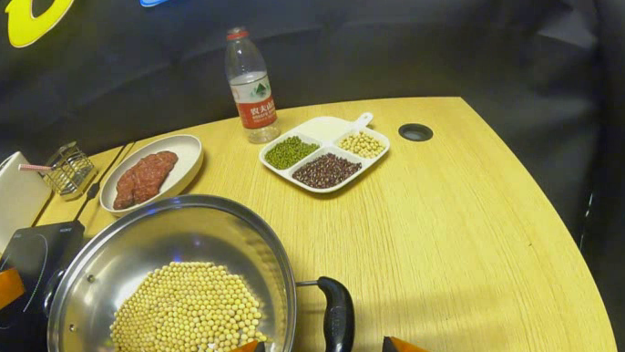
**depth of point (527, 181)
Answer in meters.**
From where the picture was taken, point (527, 181) is about 0.326 meters away.

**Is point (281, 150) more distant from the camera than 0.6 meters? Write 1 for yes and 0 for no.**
0

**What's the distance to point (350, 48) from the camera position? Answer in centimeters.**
The depth of point (350, 48) is 49.9 centimeters.

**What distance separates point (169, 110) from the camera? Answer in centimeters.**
Seen from the camera, point (169, 110) lies at a depth of 58.3 centimeters.

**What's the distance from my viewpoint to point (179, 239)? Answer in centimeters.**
The camera sees point (179, 239) at a depth of 29.4 centimeters.

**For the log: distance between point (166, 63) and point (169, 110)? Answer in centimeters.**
As the crow flies, point (166, 63) to point (169, 110) is 12.7 centimeters.

